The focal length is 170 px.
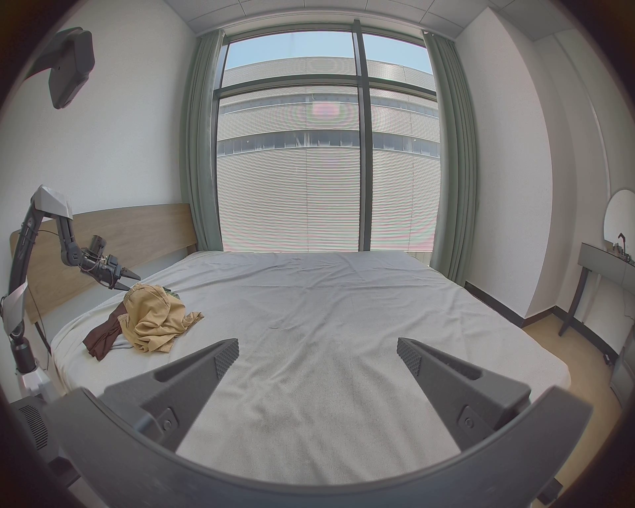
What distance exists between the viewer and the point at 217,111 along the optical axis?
125.8 cm

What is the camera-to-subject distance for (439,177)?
131.4 centimetres

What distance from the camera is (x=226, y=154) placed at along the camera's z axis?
1.388 m

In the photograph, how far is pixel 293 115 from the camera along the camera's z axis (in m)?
1.306

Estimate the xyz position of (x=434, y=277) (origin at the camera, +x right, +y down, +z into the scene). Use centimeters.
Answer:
(68.5, 13.7, 87.5)

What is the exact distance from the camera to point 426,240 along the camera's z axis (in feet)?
4.817

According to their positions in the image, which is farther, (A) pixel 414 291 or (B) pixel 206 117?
(B) pixel 206 117

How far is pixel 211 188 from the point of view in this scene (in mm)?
1330

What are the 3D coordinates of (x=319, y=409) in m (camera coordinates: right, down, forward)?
(0.005, 0.315, 0.272)

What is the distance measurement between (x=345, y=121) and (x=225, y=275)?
161.3cm

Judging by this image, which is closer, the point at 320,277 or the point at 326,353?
the point at 326,353

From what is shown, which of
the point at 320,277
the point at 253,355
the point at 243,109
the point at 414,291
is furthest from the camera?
the point at 243,109

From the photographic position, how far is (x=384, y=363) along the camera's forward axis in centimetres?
37.2

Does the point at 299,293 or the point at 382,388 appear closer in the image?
the point at 382,388

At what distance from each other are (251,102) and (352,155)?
112.8 centimetres

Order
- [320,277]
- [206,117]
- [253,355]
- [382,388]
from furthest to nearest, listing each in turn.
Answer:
[206,117] > [320,277] > [253,355] > [382,388]

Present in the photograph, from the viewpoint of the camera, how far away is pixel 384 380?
0.324 meters

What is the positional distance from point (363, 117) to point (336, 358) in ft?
5.571

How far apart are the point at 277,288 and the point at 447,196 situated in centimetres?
155.2

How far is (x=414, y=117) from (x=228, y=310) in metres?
2.060

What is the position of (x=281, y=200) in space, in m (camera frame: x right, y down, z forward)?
(-0.319, -0.490, 1.503)

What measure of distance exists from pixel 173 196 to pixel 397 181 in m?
2.028

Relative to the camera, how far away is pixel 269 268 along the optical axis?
42.42 inches
